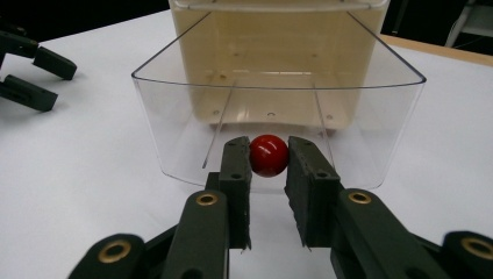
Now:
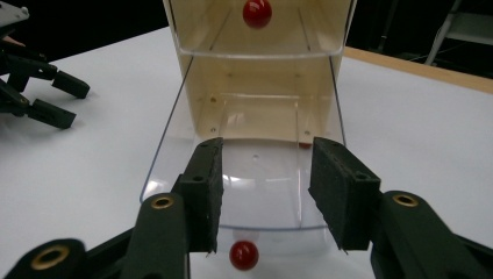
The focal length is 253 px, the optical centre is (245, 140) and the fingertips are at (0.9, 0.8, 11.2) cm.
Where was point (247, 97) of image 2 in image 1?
[257, 75]
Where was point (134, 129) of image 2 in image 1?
[124, 113]
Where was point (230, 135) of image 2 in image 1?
[236, 118]
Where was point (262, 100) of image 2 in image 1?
[274, 80]
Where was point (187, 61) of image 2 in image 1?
[188, 23]
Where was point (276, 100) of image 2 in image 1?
[291, 80]
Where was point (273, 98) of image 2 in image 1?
[288, 77]
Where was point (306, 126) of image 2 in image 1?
[328, 109]
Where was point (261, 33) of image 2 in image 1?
out of view
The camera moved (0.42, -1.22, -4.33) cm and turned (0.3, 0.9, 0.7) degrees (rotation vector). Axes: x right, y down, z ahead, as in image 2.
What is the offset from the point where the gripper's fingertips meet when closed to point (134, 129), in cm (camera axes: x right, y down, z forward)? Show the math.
Same point in image 1: (124, 113)
Lens distortion: small
Corrected for the turn = (124, 113) rotated by (-0.3, -0.9, -0.7) degrees = (119, 116)
Disparity in x = 119 - 134 = -15 px
Pixels from centre = 119 - 245 = -126 px
Depth = (focal length * move right - pixels from centre * move ahead) / disparity = (253 * 0.42 - (-126) * (-4.33)) / (-15) = (106.26 - 545.58) / (-15) = -439.32 / (-15) = 29.3 cm
Right of the camera = (x - centre x) * depth / focal length = (134 - 245) * 29.3 / 253 = -12.9 cm
Down from the camera = (y - centre y) * depth / focal length = (129 - 140) * 29.3 / 253 = -1.3 cm
Offset = (right, down, depth) - fingertips = (-12.9, -1.3, 29.3) - (0.9, 0.8, 11.2) = (-13.8, -2.1, 18.1) cm
Between the fingers? no
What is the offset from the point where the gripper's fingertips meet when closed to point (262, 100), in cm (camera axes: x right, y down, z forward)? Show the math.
Same point in image 1: (274, 80)
Lens distortion: small
Corrected for the turn = (274, 80) rotated by (-0.3, -0.9, -0.7) degrees = (269, 81)
Disparity in y = 81 - 100 = -19 px
Pixels from centre = 81 - 140 = -59 px
Depth = (focal length * move down - pixels from centre * move ahead) / disparity = (253 * (-1.22) - (-59) * (-4.33)) / (-19) = (-308.66 - 255.47) / (-19) = -564.13 / (-19) = 29.7 cm
Right of the camera = (x - centre x) * depth / focal length = (262 - 245) * 29.7 / 253 = 2.0 cm
Down from the camera = (y - centre y) * depth / focal length = (100 - 140) * 29.7 / 253 = -4.7 cm
Offset = (right, down, depth) - fingertips = (2.0, -4.7, 29.7) - (0.9, 0.8, 11.2) = (1.1, -5.5, 18.5) cm
Between the fingers? no
